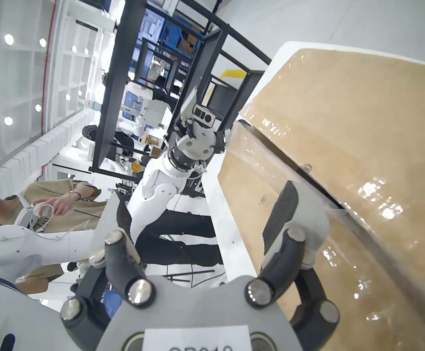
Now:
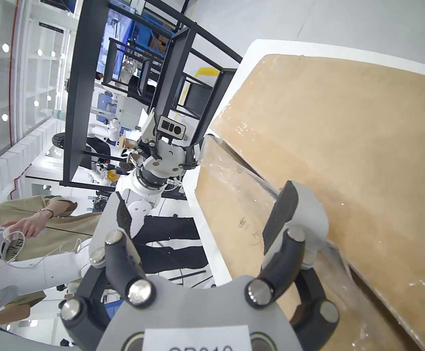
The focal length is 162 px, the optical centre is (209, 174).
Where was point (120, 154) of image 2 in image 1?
[143, 148]
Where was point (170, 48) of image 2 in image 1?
[200, 49]
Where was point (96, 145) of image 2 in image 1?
[122, 139]
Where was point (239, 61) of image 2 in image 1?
[268, 63]
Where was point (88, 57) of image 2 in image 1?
[124, 54]
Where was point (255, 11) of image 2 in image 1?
[285, 15]
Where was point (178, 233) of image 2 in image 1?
[192, 228]
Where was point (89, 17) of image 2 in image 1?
[129, 15]
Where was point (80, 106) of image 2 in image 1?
[114, 99]
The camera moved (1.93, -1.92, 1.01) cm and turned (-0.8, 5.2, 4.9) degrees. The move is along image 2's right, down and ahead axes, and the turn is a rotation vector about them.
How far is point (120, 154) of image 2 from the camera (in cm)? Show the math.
In image 1: (143, 148)
Lens distortion: small
With the camera's turn undone = (143, 148) rotated by (0.8, -5.2, -4.9) degrees = (123, 151)
Parallax in x = 123 − 120 = 3 px, too small to triangulate
Depth ≈ 139.1 cm
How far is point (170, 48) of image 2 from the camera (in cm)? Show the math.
In image 1: (200, 49)
Lens distortion: too large to triangulate
Depth ≈ 77.8 cm
